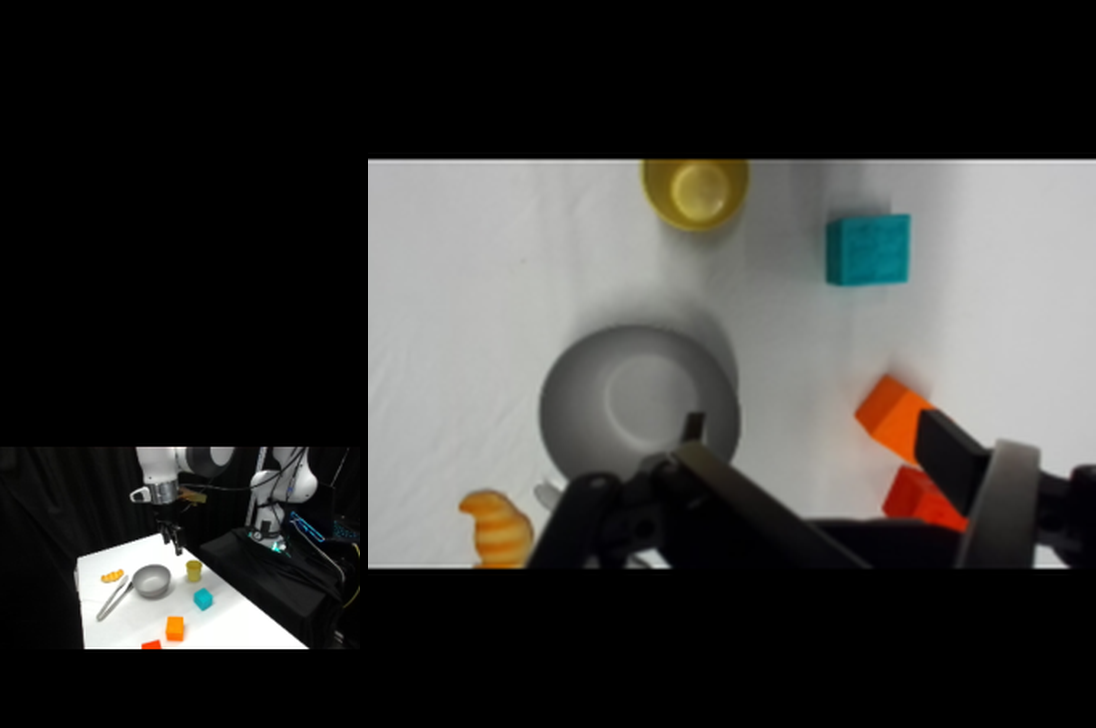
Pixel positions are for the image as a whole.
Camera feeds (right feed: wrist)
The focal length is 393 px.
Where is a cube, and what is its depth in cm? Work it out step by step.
Location: (867, 248)
Opposite edges: (868, 215), (868, 284)
Apparent span = 284 - 215 = 69 px
Physical span: about 5.4 cm
Distance = focal length * physical span / apparent span = 393 * 5.4 / 69 = 30.8 cm
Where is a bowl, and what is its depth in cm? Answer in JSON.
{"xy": [639, 404], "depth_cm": 39.9}
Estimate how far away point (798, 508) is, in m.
0.43
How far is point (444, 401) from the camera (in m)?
0.40
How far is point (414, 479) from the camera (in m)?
0.41
